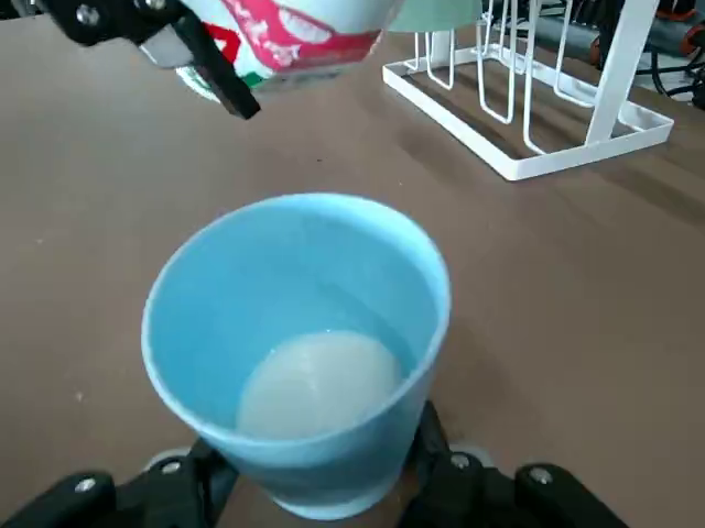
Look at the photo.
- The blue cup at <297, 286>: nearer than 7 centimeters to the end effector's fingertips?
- Yes.
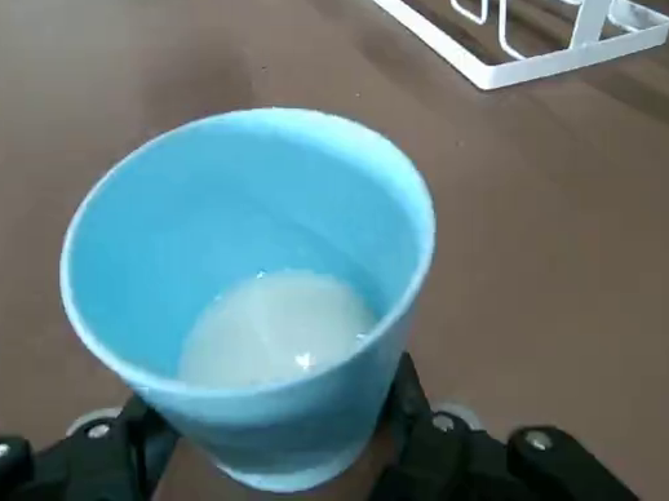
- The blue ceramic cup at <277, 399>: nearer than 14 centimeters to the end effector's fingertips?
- Yes.
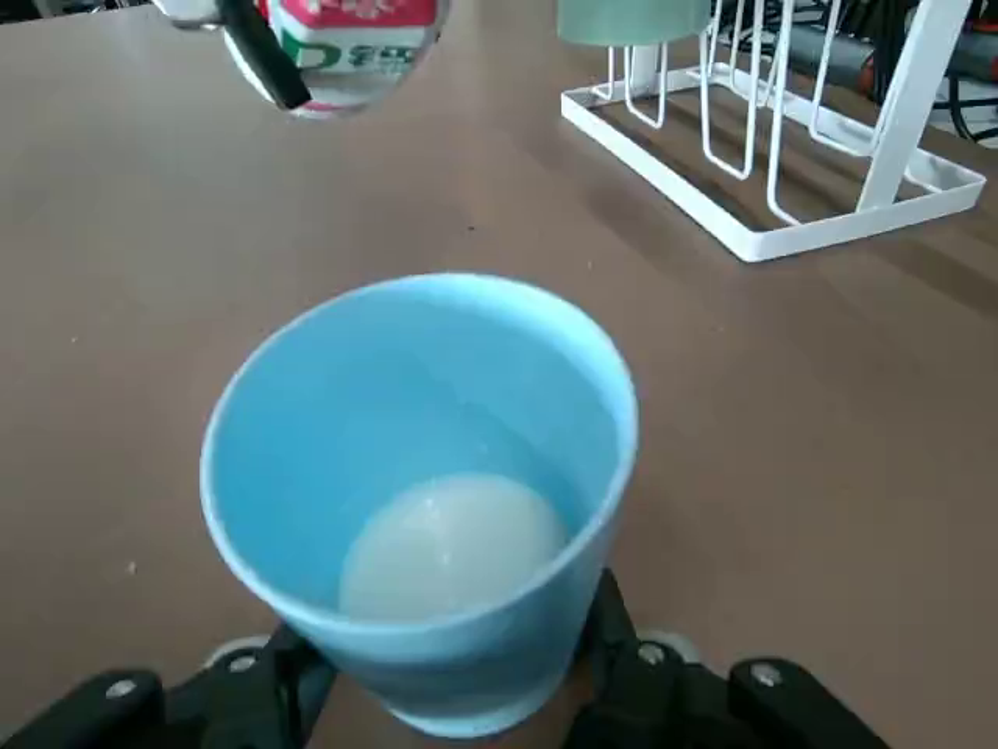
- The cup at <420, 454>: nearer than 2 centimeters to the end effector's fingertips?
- No.
